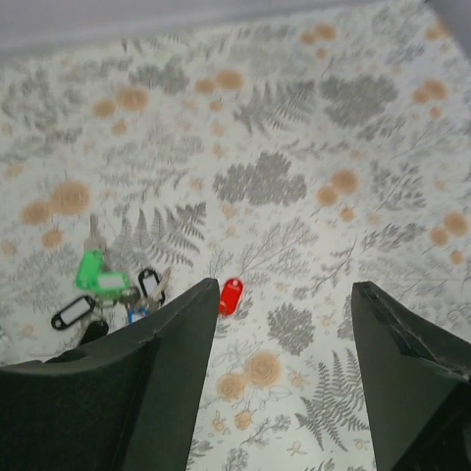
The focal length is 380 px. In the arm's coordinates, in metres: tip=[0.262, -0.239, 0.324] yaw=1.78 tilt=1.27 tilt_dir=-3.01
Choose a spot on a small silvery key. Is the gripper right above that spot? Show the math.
Small silvery key: at (143, 304)
Where the gripper would land: (221, 359)
Error right in the picture ≈ -0.093 m
Error up in the picture ≈ 0.058 m
Picture right, in the arm's axes = (cos(yaw), sin(yaw)) = (cos(1.78), sin(1.78)) = (-0.208, 0.978)
Picture up, in the arm's axes = (-sin(yaw), cos(yaw)) = (-0.978, -0.208)
Move = error right · picture right + error up · picture up = -0.093 · (-0.208, 0.978) + 0.058 · (-0.978, -0.208) = (-0.037, -0.103) m
Target = tip + move = (0.262, -0.239) + (-0.037, -0.103) = (0.225, -0.342) m
Length of the move = √((-0.037)² + (-0.103)²) = 0.109 m
Lined up (within 0.02 m)? 0.109 ≥ 0.02, so no
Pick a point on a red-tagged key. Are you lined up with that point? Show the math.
Red-tagged key: at (233, 289)
Where the gripper would land: (221, 359)
Error right in the picture ≈ 0.007 m
Error up in the picture ≈ 0.081 m
Picture right, in the arm's axes = (cos(yaw), sin(yaw)) = (cos(1.78), sin(1.78)) = (-0.208, 0.978)
Picture up, in the arm's axes = (-sin(yaw), cos(yaw)) = (-0.978, -0.208)
Move = error right · picture right + error up · picture up = 0.007 · (-0.208, 0.978) + 0.081 · (-0.978, -0.208) = (-0.081, -0.010) m
Target = tip + move = (0.262, -0.239) + (-0.081, -0.010) = (0.181, -0.249) m
Length of the move = √((-0.081)² + (-0.010)²) = 0.082 m
Lined up (within 0.02 m)? 0.082 ≥ 0.02, so no
